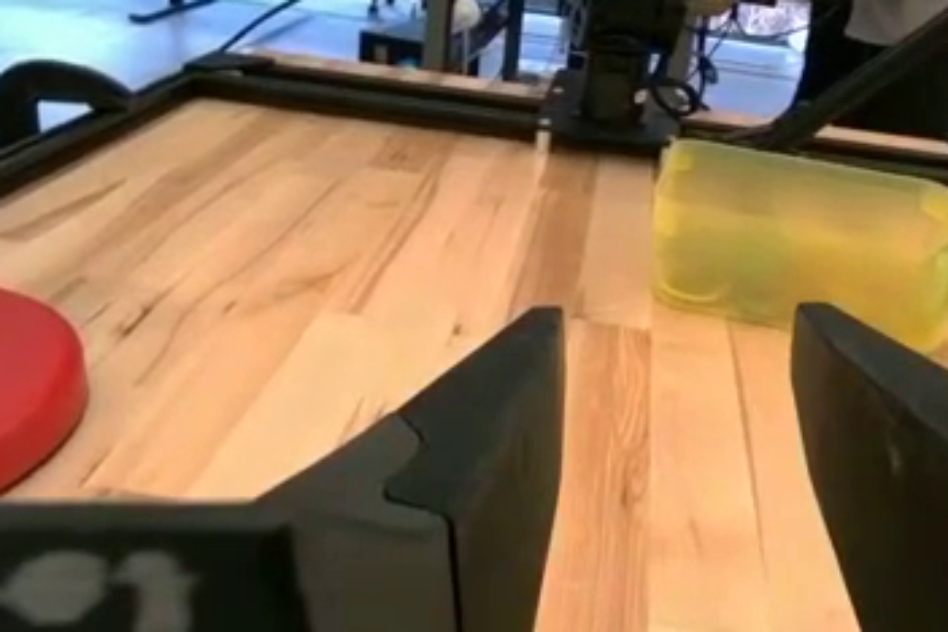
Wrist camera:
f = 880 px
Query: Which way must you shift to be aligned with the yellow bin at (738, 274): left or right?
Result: right
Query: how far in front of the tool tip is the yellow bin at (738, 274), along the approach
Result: approximately 0.361 m
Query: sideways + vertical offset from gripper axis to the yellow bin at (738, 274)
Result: 0.063 m right, 0.159 m down
